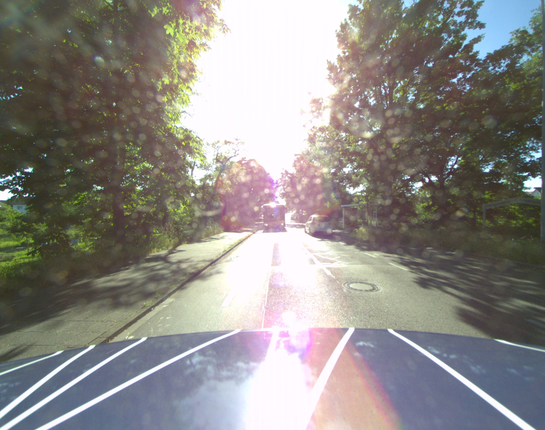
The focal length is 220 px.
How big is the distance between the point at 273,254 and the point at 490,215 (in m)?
21.4

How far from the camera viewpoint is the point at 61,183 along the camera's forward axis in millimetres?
7399

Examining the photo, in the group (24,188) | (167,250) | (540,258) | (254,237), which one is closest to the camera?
(540,258)

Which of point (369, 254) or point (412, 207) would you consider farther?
point (412, 207)

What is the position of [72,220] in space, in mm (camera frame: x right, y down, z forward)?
(-7046, 208, 7950)

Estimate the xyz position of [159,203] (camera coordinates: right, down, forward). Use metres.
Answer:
(-5.83, -0.58, 11.51)

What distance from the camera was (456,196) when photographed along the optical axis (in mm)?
20462

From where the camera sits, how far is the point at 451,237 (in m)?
10.2

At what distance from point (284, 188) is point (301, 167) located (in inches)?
934

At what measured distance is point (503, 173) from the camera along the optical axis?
12.1 metres

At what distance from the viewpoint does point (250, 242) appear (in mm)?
14160

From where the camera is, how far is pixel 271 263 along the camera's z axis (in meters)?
7.74

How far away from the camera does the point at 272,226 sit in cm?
2531

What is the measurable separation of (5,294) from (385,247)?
12693mm

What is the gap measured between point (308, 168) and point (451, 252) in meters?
20.1

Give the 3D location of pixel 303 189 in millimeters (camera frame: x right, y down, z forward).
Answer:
(6494, -5371, 46589)

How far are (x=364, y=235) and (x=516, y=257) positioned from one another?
7064 mm

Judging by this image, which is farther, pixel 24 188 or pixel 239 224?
pixel 239 224

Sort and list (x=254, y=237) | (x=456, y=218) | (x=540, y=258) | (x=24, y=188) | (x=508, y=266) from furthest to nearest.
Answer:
(x=456, y=218)
(x=254, y=237)
(x=24, y=188)
(x=508, y=266)
(x=540, y=258)

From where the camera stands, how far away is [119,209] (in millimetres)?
9383

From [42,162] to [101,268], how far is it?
4.00m

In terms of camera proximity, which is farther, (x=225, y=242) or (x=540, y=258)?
(x=225, y=242)

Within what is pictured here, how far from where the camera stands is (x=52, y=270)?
554 centimetres
